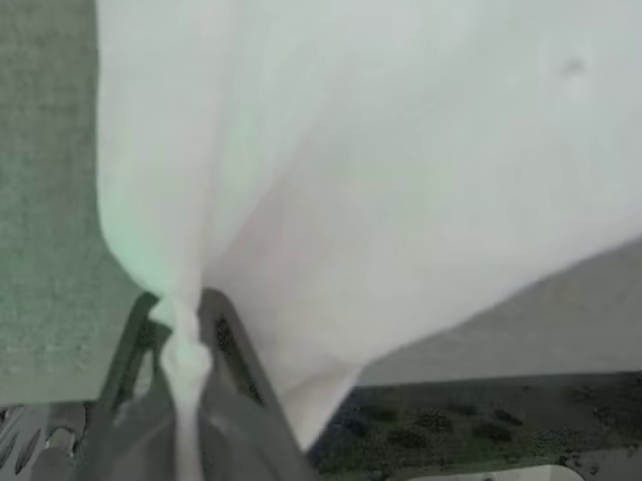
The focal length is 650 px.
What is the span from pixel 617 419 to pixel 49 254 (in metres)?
0.456

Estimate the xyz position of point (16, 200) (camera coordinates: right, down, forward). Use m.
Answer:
(-0.043, -0.006, 0.086)

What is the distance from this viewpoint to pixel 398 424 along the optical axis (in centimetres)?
40.7

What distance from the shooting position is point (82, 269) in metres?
0.096

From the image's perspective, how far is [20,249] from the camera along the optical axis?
90mm

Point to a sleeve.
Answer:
(405, 16)

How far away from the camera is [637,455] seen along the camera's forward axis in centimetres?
46.8

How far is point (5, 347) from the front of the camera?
0.100 meters

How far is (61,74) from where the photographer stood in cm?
7.9

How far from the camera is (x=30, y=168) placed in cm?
8.5

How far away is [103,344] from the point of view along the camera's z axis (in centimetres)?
10.8

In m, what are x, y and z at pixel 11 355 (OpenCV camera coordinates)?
(-0.051, 0.019, 0.102)
